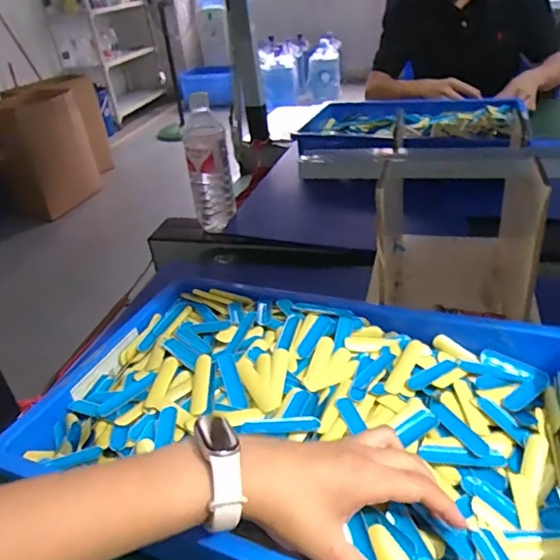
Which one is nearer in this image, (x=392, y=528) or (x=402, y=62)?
(x=392, y=528)

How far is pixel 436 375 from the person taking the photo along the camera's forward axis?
464mm

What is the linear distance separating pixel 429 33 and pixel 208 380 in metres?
1.31

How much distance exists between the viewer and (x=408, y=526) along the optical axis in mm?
338

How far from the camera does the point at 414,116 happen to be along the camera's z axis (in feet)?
3.66

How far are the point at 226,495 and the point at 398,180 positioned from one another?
1.699 ft

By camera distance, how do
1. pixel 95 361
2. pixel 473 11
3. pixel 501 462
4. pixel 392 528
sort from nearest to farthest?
pixel 392 528 → pixel 501 462 → pixel 95 361 → pixel 473 11

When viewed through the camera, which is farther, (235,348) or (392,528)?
(235,348)

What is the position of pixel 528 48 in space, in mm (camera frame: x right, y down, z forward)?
(685, -638, 1424)

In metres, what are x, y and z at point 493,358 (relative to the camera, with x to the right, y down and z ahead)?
(0.199, 0.073, 0.481)

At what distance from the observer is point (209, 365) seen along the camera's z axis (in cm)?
46.2

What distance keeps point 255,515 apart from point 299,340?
213mm

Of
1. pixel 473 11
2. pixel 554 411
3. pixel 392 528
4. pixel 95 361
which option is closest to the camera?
pixel 392 528

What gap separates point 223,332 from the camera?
0.50 metres

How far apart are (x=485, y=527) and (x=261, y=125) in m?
1.02

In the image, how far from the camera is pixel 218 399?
1.440 ft

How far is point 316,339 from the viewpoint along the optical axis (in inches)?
19.39

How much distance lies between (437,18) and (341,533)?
1426 millimetres

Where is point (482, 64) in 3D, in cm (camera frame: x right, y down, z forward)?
(55.9, -59.4, 142.0)

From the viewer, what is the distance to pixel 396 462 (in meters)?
0.33

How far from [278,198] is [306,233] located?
0.11 m

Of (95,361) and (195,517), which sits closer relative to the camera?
(195,517)

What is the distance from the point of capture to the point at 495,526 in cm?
35.5
